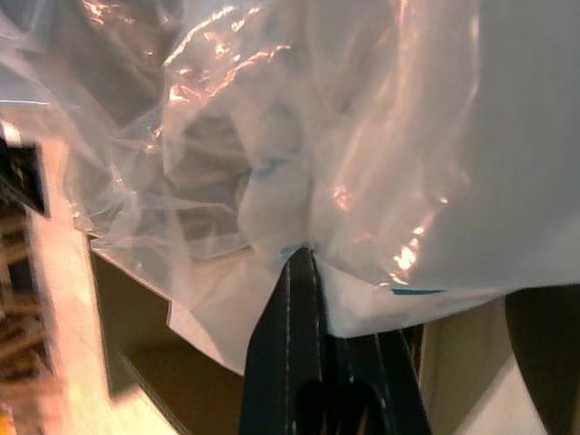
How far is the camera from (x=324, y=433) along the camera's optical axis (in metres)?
0.068

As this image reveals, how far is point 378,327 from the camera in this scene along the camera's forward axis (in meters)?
0.069

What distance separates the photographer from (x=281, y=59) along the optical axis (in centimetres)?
9.5

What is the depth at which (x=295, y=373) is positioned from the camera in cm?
6.4

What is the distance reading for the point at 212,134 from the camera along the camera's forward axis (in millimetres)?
113

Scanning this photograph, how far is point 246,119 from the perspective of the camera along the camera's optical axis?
105 millimetres

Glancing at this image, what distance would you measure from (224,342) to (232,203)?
0.042 metres

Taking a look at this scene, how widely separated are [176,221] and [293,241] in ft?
0.149

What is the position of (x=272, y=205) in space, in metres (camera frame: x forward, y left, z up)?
(0.105, 0.004, 0.003)

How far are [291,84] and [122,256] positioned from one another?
85mm

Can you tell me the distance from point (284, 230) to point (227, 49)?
1.93 inches

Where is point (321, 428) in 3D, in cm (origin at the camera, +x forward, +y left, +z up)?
(6.5, -0.5, -3.4)

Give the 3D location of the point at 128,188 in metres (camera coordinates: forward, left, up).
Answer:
(0.133, 0.053, 0.010)

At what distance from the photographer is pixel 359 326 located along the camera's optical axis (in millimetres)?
69

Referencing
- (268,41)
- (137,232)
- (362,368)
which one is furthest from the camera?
(137,232)

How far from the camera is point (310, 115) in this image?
94 mm

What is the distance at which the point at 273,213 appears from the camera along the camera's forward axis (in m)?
0.106

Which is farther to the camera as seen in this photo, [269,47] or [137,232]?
[137,232]

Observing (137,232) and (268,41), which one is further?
(137,232)

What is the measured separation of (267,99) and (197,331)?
0.075 metres

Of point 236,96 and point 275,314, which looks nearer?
point 275,314

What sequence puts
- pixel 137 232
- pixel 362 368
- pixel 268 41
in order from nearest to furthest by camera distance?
pixel 362 368 < pixel 268 41 < pixel 137 232

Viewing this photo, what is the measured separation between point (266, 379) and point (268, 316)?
12mm
